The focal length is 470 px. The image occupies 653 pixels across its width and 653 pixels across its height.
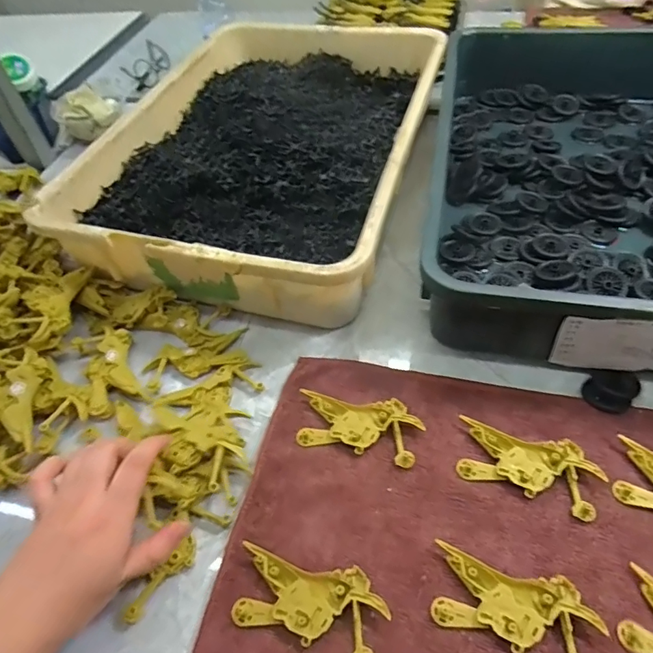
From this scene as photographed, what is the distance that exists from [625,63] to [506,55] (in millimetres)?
158

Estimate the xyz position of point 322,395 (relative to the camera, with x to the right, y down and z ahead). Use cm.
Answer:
(-0.3, 6.1, 41.4)

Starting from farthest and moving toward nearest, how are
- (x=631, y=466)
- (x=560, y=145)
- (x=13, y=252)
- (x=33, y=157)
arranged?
(x=33, y=157), (x=560, y=145), (x=13, y=252), (x=631, y=466)

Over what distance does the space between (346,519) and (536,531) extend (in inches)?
5.37

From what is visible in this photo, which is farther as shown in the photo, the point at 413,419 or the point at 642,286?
the point at 642,286

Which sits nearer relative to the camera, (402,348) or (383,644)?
(383,644)

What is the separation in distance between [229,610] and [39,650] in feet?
0.368

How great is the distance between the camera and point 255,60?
0.751 m

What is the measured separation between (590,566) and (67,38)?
65.64 inches

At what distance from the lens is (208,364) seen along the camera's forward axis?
0.447 m

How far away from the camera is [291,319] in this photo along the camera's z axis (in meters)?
0.472

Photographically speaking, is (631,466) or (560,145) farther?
(560,145)

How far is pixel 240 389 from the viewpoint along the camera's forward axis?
43.8 cm

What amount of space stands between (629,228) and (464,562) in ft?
1.370

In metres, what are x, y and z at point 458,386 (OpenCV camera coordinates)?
(0.116, 0.053, 0.410)

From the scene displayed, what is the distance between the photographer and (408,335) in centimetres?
46.9

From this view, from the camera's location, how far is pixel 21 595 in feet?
0.902

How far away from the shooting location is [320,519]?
35.4 cm

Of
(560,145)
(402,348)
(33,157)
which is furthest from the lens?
(33,157)

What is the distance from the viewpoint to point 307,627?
0.306 metres

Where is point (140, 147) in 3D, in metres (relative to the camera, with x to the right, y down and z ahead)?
(-0.233, -0.224, 0.588)

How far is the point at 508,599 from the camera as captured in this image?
0.999ft

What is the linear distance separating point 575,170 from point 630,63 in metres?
0.231
